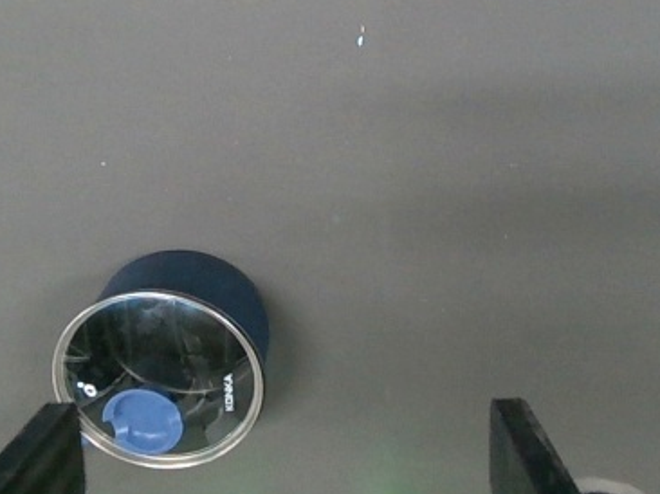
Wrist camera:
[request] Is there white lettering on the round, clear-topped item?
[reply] Yes, there is white lettering on it.
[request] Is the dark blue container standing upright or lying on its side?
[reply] The dark blue container is standing upright.
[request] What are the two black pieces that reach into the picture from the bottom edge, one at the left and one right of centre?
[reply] They are the fingers of a gripper.
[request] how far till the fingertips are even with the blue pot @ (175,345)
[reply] About 38.3 cm.
